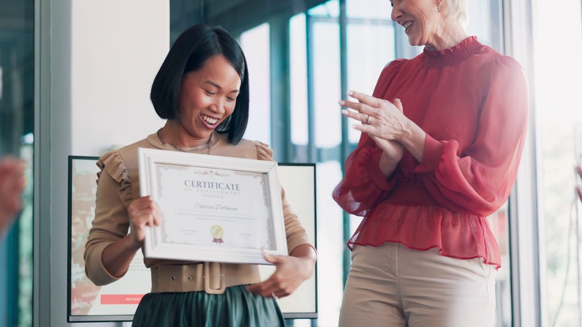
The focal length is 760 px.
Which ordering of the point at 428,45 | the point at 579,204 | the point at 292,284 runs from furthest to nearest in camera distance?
the point at 579,204 > the point at 428,45 > the point at 292,284

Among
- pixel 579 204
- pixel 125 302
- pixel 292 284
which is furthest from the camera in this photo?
pixel 579 204

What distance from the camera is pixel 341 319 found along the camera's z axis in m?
2.05

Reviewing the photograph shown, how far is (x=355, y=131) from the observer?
13.7 feet

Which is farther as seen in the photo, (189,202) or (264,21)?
(264,21)

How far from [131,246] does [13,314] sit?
2395 millimetres

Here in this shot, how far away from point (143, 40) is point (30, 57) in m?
0.62

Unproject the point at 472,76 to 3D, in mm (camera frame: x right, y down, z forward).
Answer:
(497, -239, 2054)

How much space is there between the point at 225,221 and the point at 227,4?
262 cm

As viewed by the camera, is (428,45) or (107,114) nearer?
(428,45)

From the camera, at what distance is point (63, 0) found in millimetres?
3781

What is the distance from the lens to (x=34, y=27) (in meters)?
3.90

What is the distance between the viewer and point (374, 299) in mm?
1984

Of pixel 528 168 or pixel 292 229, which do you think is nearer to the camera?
pixel 292 229

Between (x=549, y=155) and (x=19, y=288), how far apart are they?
2.96 m

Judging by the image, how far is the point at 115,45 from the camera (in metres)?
3.72

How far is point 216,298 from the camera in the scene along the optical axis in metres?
1.70

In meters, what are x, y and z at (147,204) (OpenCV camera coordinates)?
(-0.31, 0.09, 1.65)

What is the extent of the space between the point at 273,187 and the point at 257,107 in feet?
7.72

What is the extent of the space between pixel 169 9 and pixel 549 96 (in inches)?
85.6

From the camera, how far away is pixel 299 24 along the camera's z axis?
427 cm

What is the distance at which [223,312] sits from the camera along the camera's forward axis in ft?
5.53

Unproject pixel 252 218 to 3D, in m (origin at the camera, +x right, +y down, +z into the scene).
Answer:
(-0.09, 0.13, 1.79)
